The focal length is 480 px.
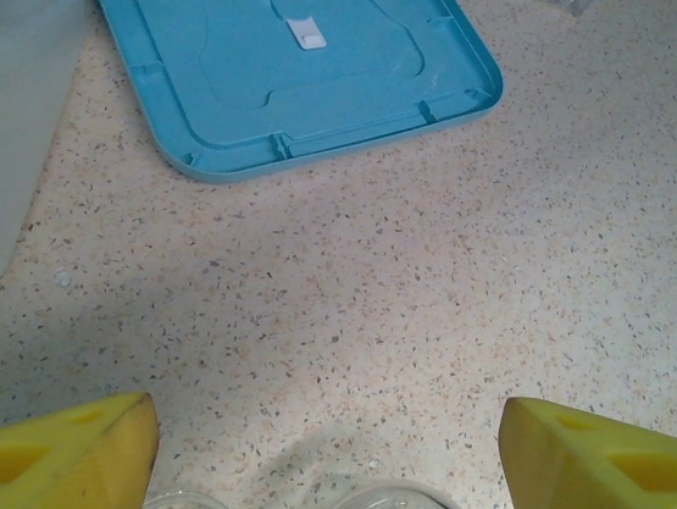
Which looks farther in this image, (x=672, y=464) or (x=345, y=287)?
(x=345, y=287)

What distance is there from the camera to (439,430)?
24.5cm

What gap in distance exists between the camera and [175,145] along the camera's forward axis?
26.3 centimetres

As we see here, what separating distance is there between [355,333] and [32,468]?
19.6 cm

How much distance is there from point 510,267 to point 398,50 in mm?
171

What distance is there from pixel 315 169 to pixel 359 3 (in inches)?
5.84

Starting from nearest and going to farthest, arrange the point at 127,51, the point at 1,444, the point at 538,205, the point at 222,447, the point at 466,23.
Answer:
the point at 1,444
the point at 222,447
the point at 127,51
the point at 538,205
the point at 466,23

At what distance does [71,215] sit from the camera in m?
0.235

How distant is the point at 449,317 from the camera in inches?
10.68

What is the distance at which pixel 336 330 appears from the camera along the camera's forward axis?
9.87 inches

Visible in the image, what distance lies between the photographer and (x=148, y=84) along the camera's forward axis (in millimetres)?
272

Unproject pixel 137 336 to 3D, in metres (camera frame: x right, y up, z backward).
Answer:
(-0.096, -0.039, -0.222)

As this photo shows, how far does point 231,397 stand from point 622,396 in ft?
0.737

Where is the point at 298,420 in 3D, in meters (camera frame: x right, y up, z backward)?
(-0.019, -0.080, -0.228)

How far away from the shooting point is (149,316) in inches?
8.95

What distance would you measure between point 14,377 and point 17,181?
3.41 inches

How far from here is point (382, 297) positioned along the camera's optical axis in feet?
0.870

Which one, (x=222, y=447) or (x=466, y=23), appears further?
(x=466, y=23)

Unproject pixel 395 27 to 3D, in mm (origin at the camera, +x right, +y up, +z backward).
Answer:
(42, 166, -345)

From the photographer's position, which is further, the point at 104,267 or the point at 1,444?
the point at 104,267

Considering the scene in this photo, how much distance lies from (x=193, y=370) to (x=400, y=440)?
0.107 meters

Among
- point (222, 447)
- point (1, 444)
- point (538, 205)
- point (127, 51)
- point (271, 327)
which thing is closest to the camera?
point (1, 444)

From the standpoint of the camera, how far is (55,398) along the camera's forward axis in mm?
203
